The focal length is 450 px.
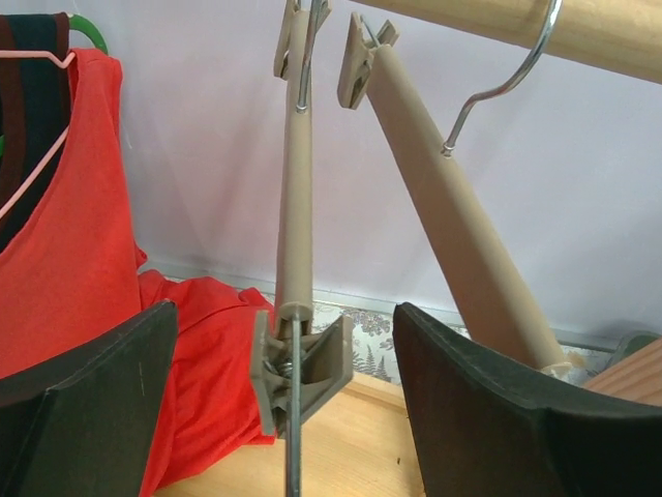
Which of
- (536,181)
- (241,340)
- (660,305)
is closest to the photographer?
(536,181)

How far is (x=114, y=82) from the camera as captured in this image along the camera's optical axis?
376 millimetres

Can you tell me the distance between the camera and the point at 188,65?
439 mm

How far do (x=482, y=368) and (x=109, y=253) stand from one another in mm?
396

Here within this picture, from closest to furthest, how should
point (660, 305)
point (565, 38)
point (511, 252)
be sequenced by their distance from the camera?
point (565, 38) < point (511, 252) < point (660, 305)

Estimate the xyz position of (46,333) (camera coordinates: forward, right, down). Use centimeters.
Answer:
(36.4, -24.8, 7.4)

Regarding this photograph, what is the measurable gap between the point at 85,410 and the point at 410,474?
58.0 centimetres

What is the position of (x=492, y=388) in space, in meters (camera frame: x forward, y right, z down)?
(0.082, 0.029, 0.025)

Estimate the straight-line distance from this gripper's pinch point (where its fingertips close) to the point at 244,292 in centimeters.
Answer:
49.9

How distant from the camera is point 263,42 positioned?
418 mm

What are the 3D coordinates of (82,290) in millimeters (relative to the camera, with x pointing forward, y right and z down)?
(388, -228, 38)

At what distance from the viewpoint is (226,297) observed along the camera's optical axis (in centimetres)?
60.1

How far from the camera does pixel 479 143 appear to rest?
49.8cm

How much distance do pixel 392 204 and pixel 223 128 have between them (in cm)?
22.9

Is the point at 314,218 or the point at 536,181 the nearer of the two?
the point at 536,181

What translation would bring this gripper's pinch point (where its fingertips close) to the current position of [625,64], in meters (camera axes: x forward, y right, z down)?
(0.006, 0.112, -0.081)

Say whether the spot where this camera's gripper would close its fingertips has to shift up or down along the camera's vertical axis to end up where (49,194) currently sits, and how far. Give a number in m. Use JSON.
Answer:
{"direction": "up", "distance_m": 0.062}

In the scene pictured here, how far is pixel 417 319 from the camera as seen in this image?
0.129m

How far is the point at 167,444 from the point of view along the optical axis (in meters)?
0.505

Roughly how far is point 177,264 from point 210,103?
313 millimetres

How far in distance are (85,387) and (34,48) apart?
0.314m

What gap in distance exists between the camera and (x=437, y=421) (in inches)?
4.37

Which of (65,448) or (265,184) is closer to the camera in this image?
(65,448)

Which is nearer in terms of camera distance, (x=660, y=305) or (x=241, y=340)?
(x=241, y=340)

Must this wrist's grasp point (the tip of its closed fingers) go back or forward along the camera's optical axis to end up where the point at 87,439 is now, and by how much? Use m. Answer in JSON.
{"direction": "back", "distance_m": 0.066}

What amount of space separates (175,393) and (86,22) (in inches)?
16.59

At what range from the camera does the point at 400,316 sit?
0.479 feet
